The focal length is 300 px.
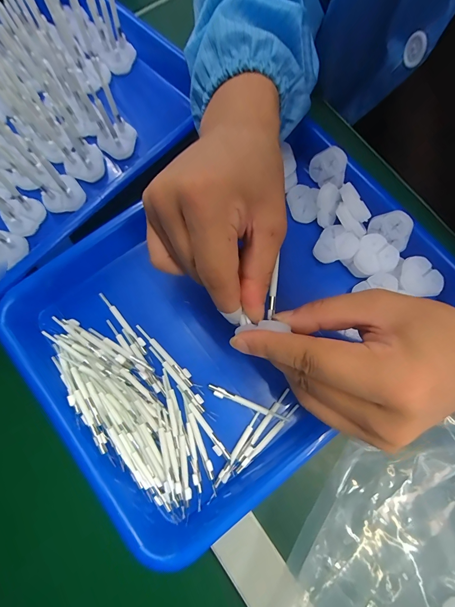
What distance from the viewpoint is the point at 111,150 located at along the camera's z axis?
1.008 ft

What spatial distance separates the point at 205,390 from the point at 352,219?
19.5 centimetres

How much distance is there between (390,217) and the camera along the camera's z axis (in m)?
0.260

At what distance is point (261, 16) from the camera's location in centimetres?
21.8

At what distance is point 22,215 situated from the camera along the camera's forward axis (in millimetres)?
284

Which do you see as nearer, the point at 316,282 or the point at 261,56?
the point at 261,56

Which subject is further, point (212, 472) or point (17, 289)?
point (17, 289)

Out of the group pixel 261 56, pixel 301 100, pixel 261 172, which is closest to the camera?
pixel 261 172

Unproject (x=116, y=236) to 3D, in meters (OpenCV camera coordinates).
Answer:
(-0.097, -0.057, 0.270)

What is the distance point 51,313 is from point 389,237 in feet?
1.002

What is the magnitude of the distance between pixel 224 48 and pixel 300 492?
333 mm

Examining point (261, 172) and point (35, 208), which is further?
point (35, 208)

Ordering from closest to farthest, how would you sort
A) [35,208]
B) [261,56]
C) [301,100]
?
[261,56]
[301,100]
[35,208]

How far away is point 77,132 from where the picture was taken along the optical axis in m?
0.314

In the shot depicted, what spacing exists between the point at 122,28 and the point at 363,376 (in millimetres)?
405

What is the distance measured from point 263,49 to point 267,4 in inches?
1.24

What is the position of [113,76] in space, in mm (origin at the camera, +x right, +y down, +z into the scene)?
(-122, -243, 344)

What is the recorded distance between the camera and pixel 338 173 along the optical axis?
0.915 ft

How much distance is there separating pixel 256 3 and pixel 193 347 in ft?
0.822

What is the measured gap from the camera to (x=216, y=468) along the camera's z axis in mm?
227

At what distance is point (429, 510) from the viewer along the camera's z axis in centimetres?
22.4

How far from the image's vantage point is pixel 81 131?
0.314 m

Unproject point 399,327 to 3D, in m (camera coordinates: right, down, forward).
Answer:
(0.093, 0.013, 0.158)
